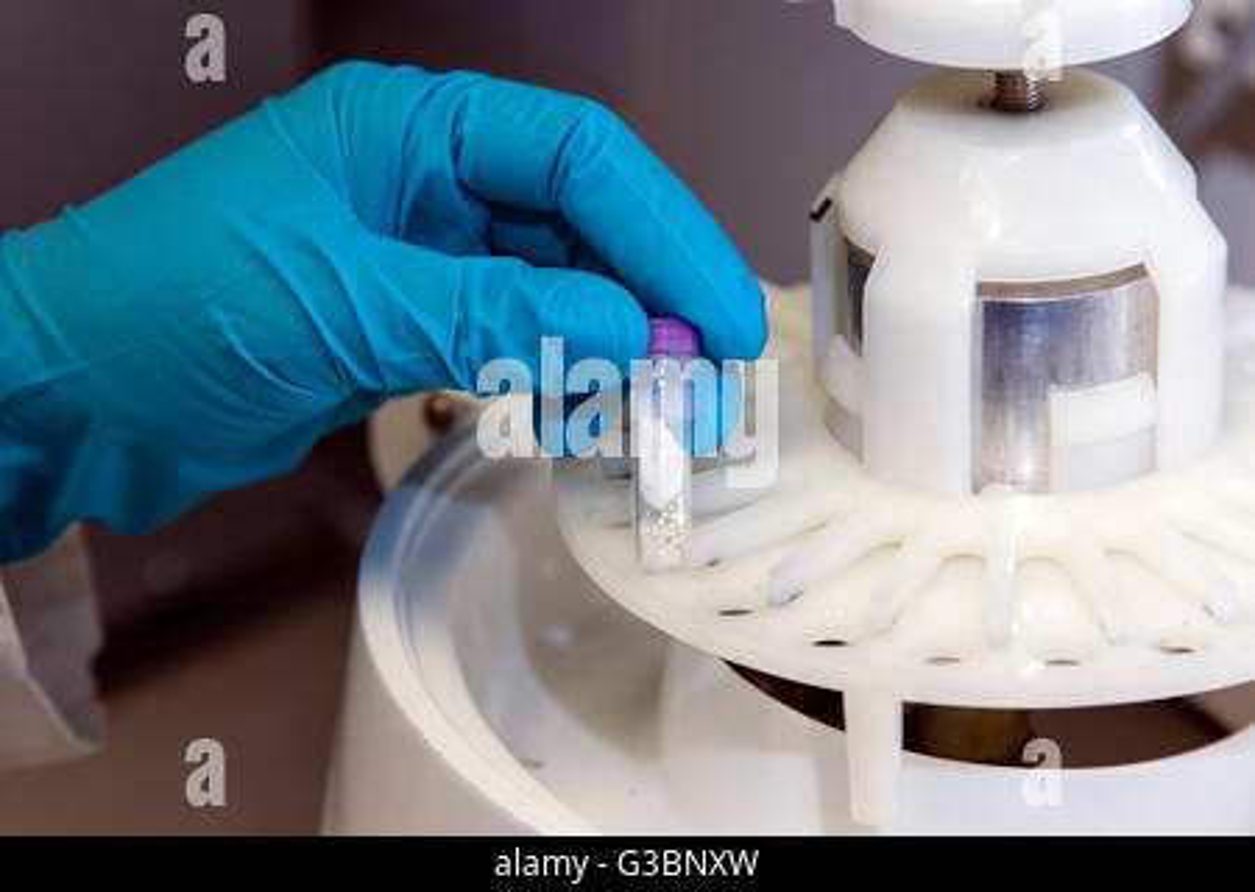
The white plastic housing at pixel x=1010, y=229 is at a depth of 23.4 inches.
The test tube is at a depth of 23.6 inches.
The spot at pixel x=667, y=238 is at a depth of 25.3 inches.
The spot at pixel x=1211, y=567 is at a depth of 23.2 inches.
